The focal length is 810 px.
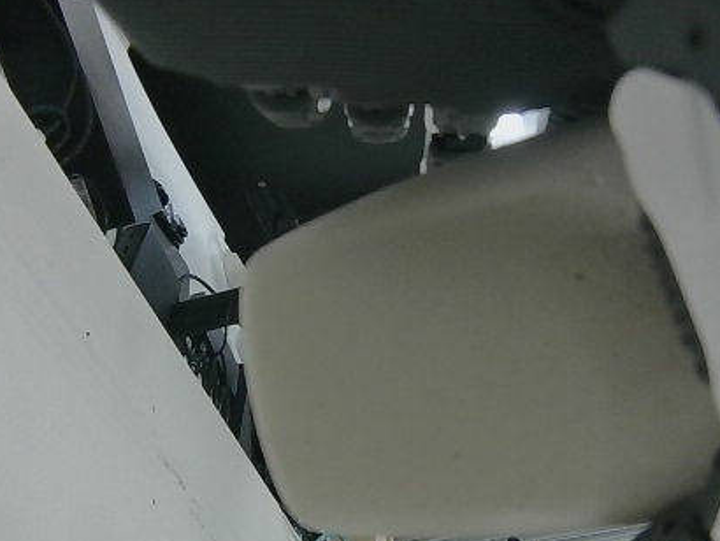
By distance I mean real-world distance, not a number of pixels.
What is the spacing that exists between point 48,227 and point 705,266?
0.579 m

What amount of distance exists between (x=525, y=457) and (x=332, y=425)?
0.029 m

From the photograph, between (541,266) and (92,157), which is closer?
(541,266)

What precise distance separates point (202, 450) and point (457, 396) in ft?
2.328

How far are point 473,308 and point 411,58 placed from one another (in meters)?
0.038

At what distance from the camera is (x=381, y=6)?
8.1cm

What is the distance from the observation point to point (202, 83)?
799 mm

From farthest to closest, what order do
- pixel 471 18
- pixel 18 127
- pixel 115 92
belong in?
pixel 115 92 > pixel 18 127 > pixel 471 18

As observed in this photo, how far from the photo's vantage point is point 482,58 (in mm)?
87

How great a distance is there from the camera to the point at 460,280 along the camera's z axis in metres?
0.111

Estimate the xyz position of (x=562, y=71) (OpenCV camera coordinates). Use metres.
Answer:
(0.022, -0.022, 0.089)

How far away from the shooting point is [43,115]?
2.159 ft

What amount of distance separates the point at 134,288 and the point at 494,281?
2.097 ft

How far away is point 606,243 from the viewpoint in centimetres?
10.6

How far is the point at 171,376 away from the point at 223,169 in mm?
243

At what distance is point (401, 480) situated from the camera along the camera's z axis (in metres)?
0.117

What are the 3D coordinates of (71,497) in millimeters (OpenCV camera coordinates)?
(-194, 153, 542)

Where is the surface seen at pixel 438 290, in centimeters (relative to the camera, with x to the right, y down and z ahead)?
(1.1, 0.3, 11.2)

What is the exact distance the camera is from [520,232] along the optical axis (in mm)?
110

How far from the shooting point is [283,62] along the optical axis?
0.089 m

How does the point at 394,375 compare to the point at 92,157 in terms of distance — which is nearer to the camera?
the point at 394,375

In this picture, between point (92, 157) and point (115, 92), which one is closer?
point (92, 157)

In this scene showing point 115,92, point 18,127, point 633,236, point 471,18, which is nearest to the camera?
point 471,18
